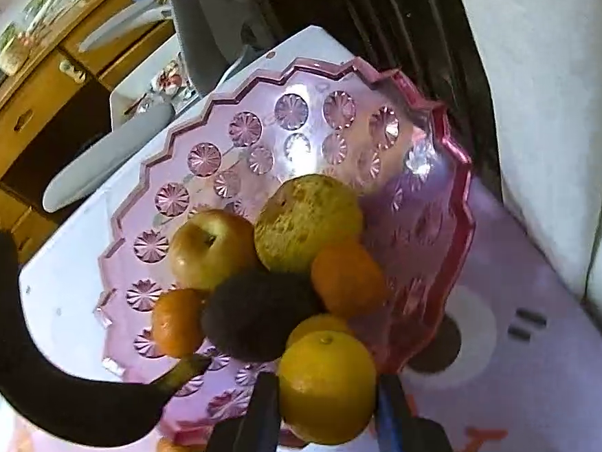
<question>The orange at (350,283) is not as close as the avocado to which side edge of the photo, left or right?</question>
<answer>Left.</answer>
<question>In a horizontally flipped copy of this photo, is the avocado to the left or right of the orange at (350,283)?</question>
<answer>Right.</answer>
